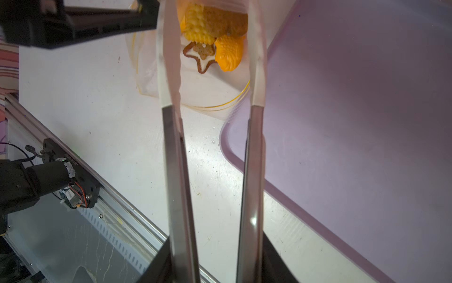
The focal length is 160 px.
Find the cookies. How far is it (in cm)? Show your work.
Location: (230, 56)
Edges: (215, 53), (243, 53)
Size in the image = 243 − 215 = 28 px
Physical size ≈ 3.3 cm
Distance from the camera = focal length × physical size ÷ size in the image = 160 × 3.3 ÷ 28 = 18.9 cm
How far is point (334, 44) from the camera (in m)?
0.171
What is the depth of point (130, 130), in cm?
29.8
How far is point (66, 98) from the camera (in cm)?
35.1
